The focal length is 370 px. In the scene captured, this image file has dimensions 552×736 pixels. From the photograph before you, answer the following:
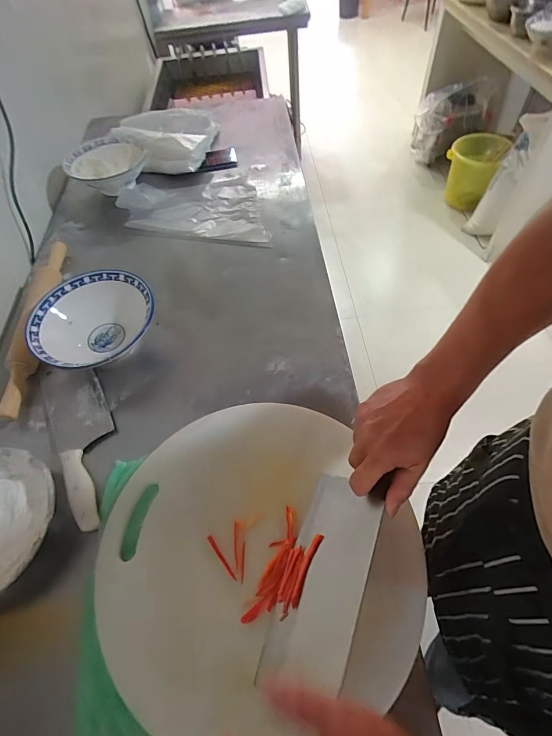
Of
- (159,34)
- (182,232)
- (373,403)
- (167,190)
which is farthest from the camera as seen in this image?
(159,34)

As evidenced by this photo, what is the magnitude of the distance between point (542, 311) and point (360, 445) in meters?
0.215

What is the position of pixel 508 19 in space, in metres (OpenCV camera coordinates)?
(0.994, -1.493, 1.568)

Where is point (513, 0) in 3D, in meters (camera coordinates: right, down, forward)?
(1.017, -1.574, 1.569)

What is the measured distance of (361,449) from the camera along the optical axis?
0.366 m

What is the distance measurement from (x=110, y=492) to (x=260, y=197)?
68.5 cm

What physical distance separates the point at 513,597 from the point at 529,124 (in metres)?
2.008

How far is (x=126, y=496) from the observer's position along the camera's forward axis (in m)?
0.478

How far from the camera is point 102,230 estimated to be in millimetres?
792

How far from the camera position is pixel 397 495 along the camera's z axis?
352 millimetres

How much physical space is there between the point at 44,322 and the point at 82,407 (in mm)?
153

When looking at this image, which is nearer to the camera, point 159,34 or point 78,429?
point 78,429

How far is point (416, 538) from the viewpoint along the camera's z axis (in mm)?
410

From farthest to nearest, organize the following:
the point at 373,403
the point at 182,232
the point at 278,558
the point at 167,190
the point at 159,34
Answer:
1. the point at 159,34
2. the point at 167,190
3. the point at 182,232
4. the point at 278,558
5. the point at 373,403

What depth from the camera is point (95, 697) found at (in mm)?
379

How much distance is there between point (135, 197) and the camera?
837mm

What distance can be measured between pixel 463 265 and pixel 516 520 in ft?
6.631

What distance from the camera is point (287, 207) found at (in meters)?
0.826

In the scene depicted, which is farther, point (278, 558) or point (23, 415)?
point (23, 415)

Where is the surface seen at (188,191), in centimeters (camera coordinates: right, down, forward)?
(-20.3, -41.2, 85.4)

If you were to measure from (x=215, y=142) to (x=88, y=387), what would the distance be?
0.823 metres

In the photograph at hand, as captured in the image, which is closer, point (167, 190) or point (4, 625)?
point (4, 625)

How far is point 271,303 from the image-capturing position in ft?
2.200
